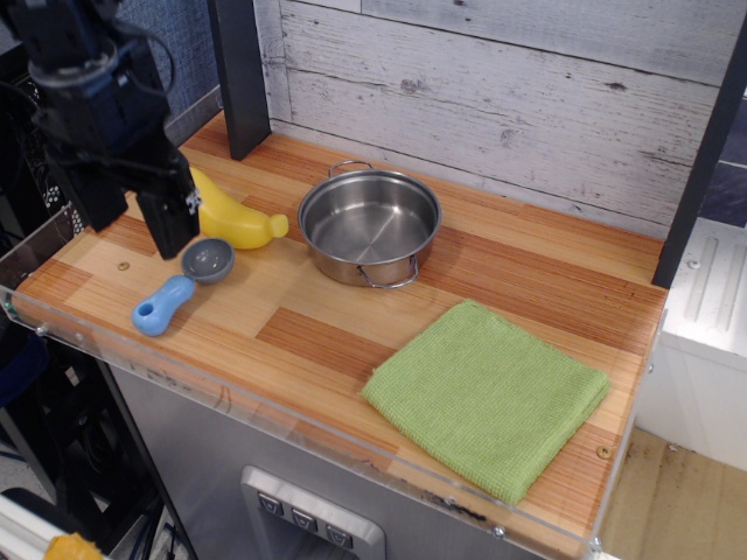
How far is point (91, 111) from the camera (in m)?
0.331
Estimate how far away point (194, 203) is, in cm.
36.0
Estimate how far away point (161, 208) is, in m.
0.354
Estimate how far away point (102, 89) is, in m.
0.331
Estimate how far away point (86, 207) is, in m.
0.399
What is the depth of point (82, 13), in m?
0.309
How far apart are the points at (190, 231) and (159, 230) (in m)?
0.028
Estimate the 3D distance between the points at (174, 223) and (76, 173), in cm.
6.1
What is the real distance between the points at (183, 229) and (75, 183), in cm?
6.4
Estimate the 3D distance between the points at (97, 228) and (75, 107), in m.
0.094
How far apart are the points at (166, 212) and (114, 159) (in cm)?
3.5
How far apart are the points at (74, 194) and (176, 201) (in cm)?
7.3
